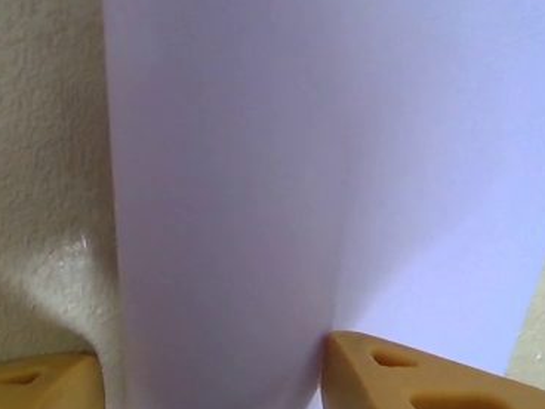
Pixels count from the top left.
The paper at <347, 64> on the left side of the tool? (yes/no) no
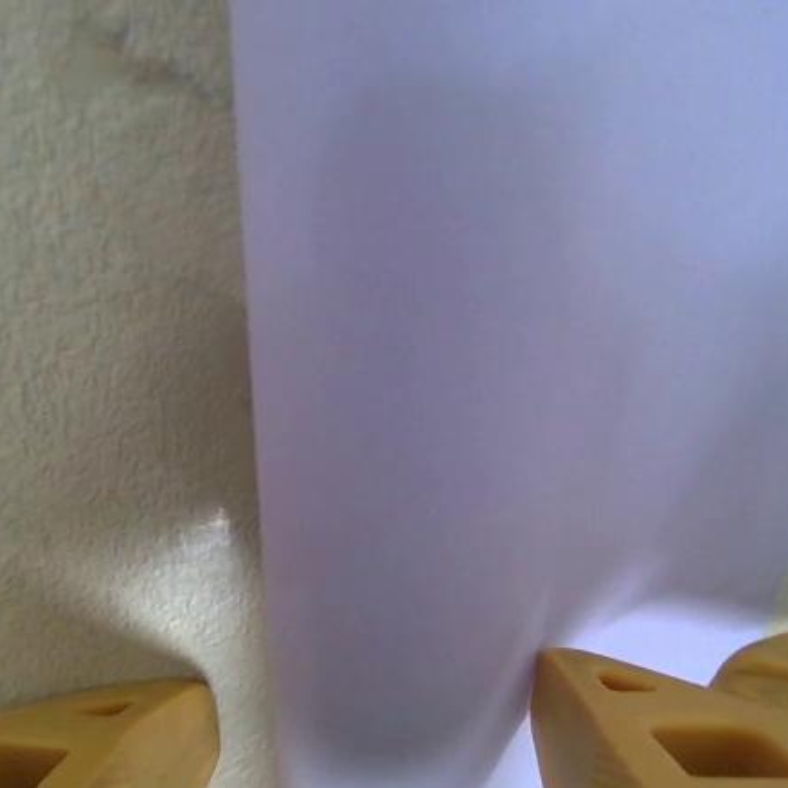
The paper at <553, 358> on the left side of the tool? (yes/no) no
